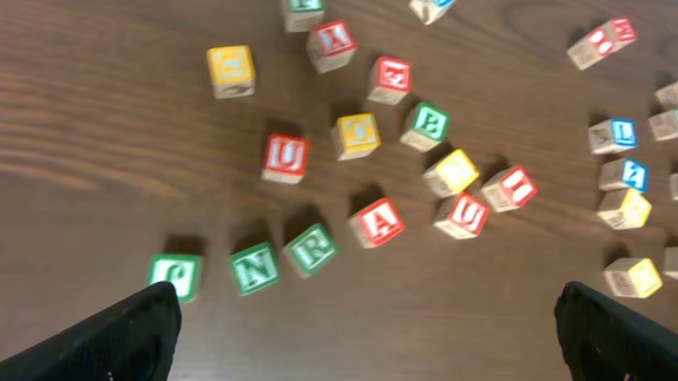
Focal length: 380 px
Input: In the camera's frame, what displacement brings the red-lettered cube at pixel (284, 166) to where the numbered cube at pixel (229, 60) is? Give left/right, up/down and forward/back.
Output: 0.045m to the left; 0.083m up; 0.006m forward
Input: Would the numbered cube at pixel (229, 60) be narrow enough to fit between fingers spread 0.06m apart?
Output: yes
